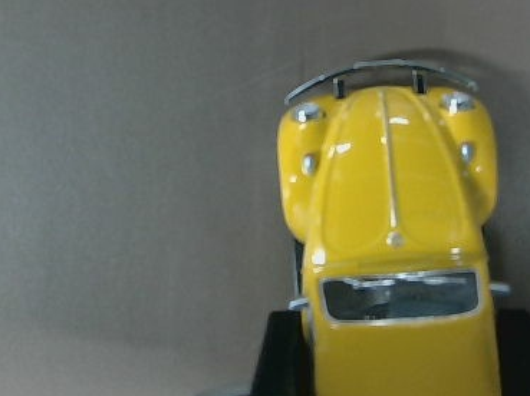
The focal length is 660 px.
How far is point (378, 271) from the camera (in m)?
0.130
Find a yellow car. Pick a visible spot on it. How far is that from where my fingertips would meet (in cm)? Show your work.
Where the fingertips would meet: at (397, 353), depth ~ 16.0 cm
Yellow car: at (388, 164), depth ~ 13.8 cm
Ahead = object depth - fingertip depth = 13.8 - 16.0 = -2.2 cm
Right of the fingertips ~ -0.3 cm
Down from the fingertips ~ -4.8 cm
Distance = sqrt(ahead**2 + right**2 + down**2) = sqrt((-2.2)**2 + (-0.3)**2 + (-4.8)**2) = 5.3 cm
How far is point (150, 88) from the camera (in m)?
0.165
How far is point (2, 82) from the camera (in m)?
0.164
